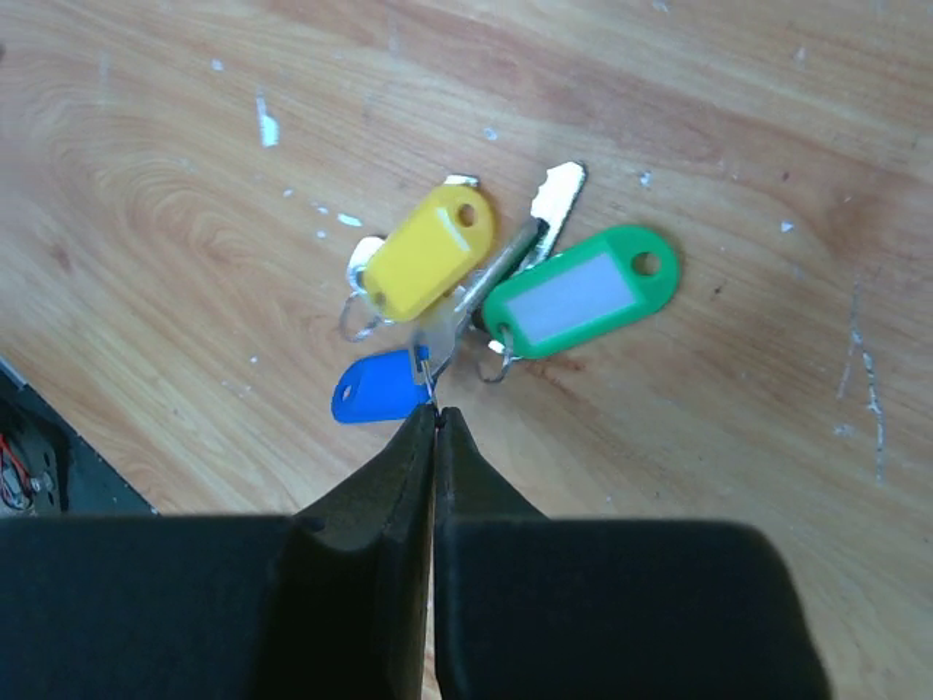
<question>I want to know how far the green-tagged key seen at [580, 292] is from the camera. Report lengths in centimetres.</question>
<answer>13.0 cm.</answer>
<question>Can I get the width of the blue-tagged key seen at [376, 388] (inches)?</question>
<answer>0.8 in.</answer>
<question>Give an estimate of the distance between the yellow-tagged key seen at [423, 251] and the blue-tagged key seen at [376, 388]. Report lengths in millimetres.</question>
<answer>45 mm.</answer>
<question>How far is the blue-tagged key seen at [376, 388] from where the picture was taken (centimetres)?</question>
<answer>17.0 cm.</answer>
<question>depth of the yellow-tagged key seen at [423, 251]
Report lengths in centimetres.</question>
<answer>15.1 cm.</answer>
